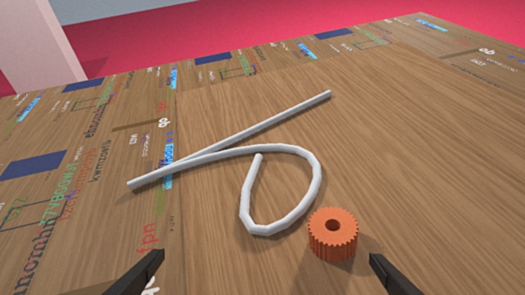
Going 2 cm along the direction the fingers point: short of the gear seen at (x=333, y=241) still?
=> no
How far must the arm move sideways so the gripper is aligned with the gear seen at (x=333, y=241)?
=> Should be 3.0 cm to the right.
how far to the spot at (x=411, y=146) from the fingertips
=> Around 13.0 cm to the spot at (x=411, y=146).
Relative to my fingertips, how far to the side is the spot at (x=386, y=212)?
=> I'd say 6.3 cm to the right.
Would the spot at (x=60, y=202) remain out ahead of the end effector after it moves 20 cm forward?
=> no
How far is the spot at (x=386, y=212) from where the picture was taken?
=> 16.4 cm, roughly.
